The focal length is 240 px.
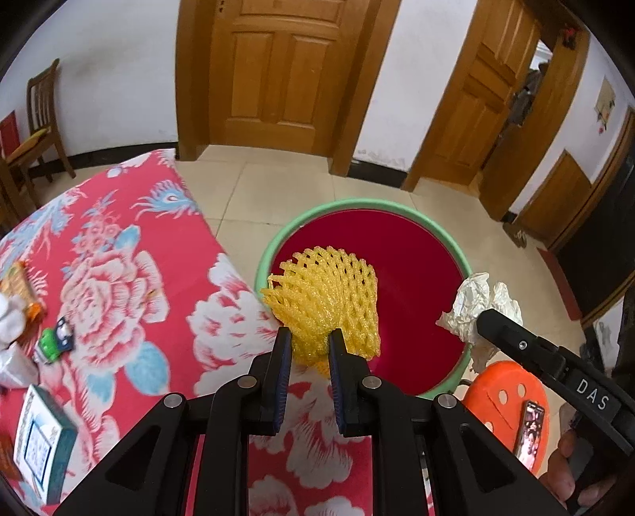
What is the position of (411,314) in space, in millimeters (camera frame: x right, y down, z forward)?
(158, 69, 366)

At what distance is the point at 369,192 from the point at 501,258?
0.971 metres

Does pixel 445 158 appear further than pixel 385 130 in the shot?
Yes

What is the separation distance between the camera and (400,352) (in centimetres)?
38.4

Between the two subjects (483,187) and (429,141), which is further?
(483,187)

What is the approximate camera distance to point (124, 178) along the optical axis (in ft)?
0.763

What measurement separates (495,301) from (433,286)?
183 mm

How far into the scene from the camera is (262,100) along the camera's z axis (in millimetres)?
1120

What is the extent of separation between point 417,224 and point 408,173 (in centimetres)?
119.8

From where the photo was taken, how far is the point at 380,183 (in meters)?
1.352

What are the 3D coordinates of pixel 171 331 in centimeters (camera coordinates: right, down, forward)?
(-9.6, 4.1, 14.4)

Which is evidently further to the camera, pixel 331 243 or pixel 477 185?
pixel 477 185

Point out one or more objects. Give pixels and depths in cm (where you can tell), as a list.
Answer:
- yellow foam fruit net [326, 294]
- boxed card pack [44, 441]
- table [119, 278]: 15.6 cm
- little green toy [51, 341]

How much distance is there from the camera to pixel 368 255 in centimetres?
35.4

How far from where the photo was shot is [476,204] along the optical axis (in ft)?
5.190

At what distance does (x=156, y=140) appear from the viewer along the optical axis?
1.065 m

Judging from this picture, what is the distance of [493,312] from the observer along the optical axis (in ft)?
0.397

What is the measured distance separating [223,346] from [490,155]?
2.406 metres
